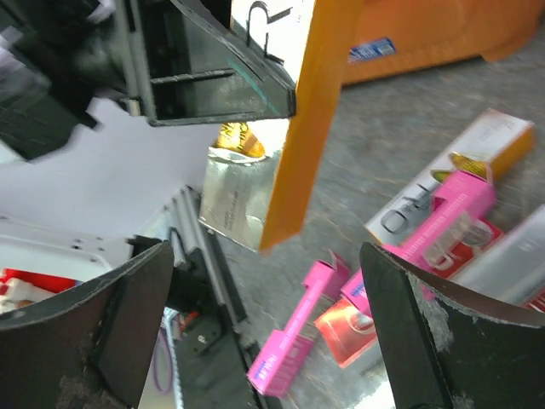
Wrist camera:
The pink carton at pixel 273,371 within 0.12 metres of the fingers' ends?
Answer: no
